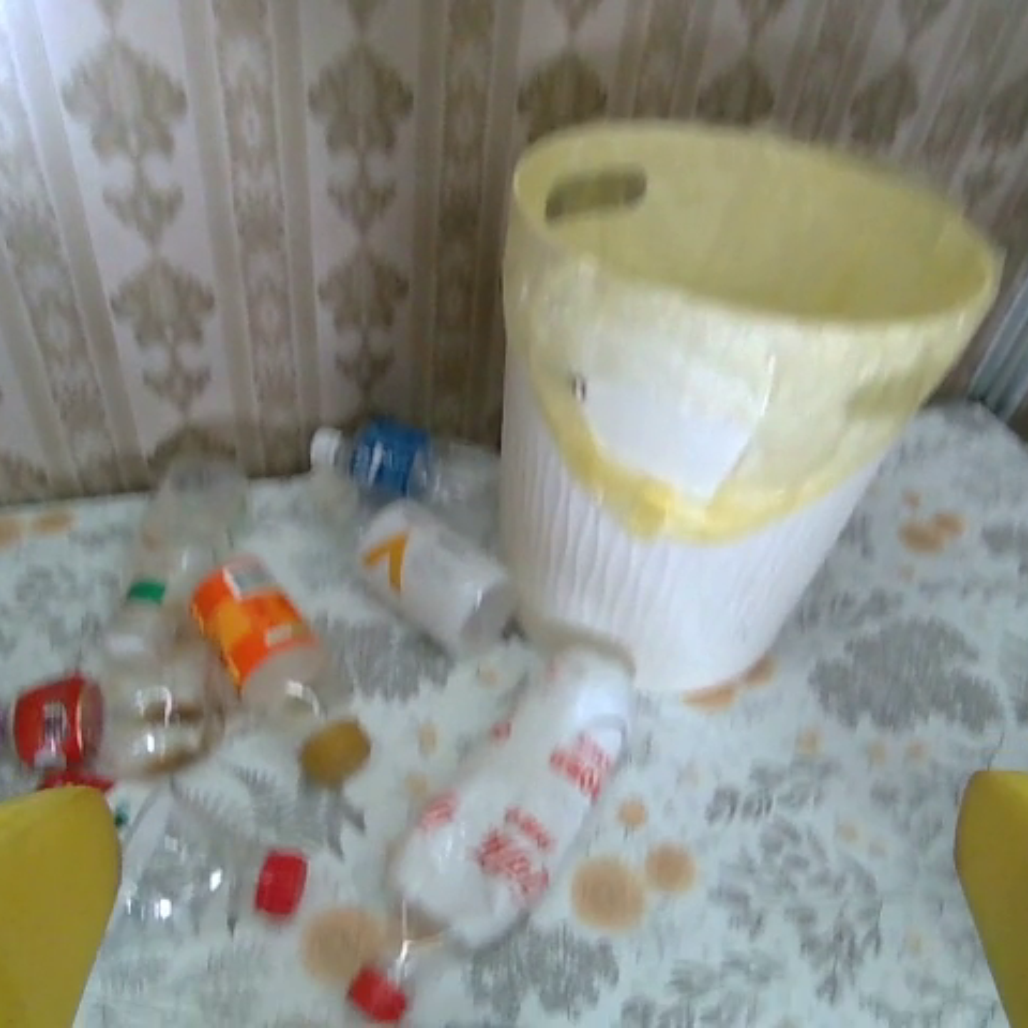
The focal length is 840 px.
Reading the photo right to left like a line of Arabic text, do you come to the loose-looking red cap at x=281, y=883 before or after the photo's centre? Answer: After
Suppose someone pokes the bin at x=748, y=352 so it slides left in the picture; does it go toward the centre or away from the centre of the frame? Answer: Toward the centre
